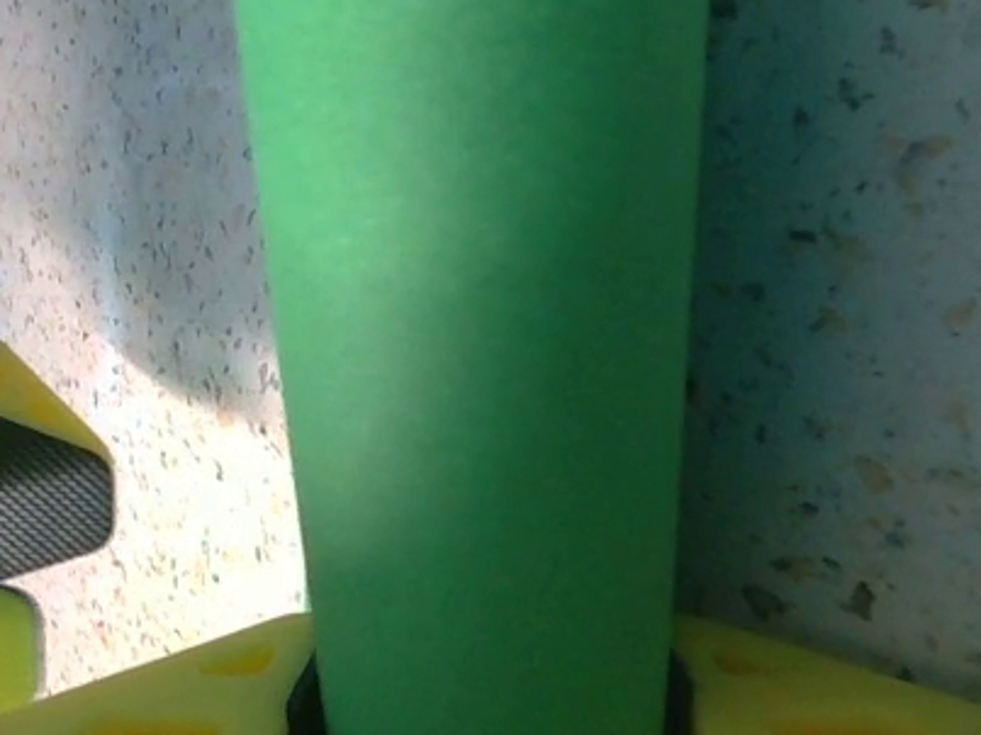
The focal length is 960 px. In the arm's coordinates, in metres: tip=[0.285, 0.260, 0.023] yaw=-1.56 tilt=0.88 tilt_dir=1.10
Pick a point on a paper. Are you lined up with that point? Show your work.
Paper: pixel (473, 198)
Going straight down, the gripper lands at: (601, 611)
Error right in the picture: about 0.025 m (measured parallel to the ground, though from here the point appears left of the landing spot)
Error up in the picture: about 0.044 m
Picture right, in the arm's axes = (cos(yaw), sin(yaw)) = (cos(-1.56), sin(-1.56)) = (0.011, -1.000)
Picture up, in the arm's axes = (-sin(yaw), cos(yaw)) = (1.000, 0.011)
Move = error right * picture right + error up * picture up = 0.025 * (0.011, -1.000) + 0.044 * (1.000, 0.011) = (0.044, -0.025) m
Target = tip + move = (0.285, 0.260) + (0.044, -0.025) = (0.329, 0.235) m
Distance to move = sqrt(0.044^2 + (-0.025)^2) = 0.051 m
Lined up (within 0.02 m)? 0.051 >= 0.02, so no
